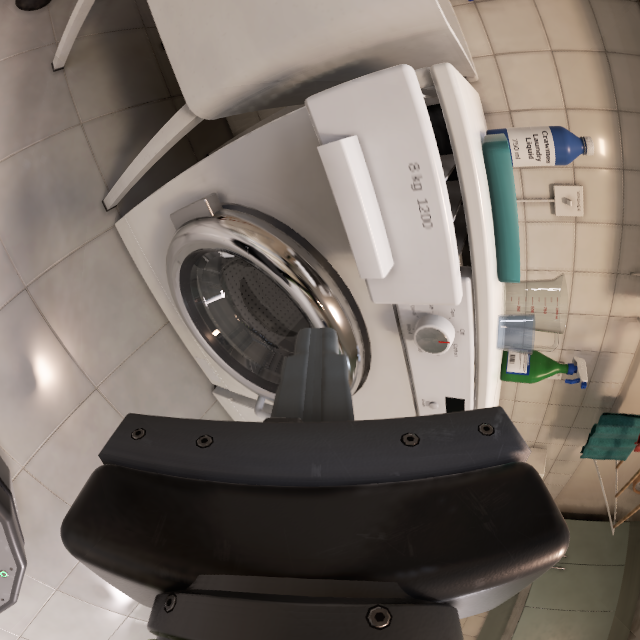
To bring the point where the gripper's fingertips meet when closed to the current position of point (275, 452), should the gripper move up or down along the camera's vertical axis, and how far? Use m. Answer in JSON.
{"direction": "down", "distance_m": 0.018}

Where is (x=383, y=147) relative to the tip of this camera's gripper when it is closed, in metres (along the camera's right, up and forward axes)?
(0.050, 0.147, 0.043)

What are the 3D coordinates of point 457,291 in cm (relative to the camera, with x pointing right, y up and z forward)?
(12.3, 2.6, 25.4)

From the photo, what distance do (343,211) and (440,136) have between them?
0.985 ft

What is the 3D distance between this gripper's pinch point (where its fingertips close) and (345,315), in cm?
24.4

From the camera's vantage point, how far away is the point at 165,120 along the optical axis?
0.749m

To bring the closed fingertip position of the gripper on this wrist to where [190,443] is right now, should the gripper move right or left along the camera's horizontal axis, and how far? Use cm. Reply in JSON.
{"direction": "left", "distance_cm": 3.1}

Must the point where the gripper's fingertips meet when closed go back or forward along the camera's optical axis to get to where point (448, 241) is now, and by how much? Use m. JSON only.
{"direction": "forward", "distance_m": 0.066}

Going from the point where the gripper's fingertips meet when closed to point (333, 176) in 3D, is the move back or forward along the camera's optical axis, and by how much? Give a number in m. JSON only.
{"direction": "forward", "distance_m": 0.054}

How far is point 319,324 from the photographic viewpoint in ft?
1.331

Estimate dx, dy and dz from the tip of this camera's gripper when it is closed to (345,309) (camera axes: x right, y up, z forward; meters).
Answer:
(0.035, 0.027, 0.240)

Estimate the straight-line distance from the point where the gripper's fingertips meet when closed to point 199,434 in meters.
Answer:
0.099

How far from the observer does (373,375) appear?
1.617 ft

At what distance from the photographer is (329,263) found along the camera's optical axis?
40.5 centimetres

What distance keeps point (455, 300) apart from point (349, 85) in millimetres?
205

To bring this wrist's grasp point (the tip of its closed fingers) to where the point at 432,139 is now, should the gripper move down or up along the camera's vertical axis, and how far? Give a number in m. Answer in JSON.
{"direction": "up", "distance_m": 0.146}

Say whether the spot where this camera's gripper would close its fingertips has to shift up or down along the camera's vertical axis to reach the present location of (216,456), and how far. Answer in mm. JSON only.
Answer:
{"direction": "down", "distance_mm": 19}

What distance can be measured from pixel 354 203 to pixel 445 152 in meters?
0.298

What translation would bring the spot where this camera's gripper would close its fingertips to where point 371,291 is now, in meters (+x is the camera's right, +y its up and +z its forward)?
(0.053, 0.042, 0.141)

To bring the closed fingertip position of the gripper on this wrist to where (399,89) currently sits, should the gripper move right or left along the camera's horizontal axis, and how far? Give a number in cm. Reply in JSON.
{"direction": "right", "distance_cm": 5.8}
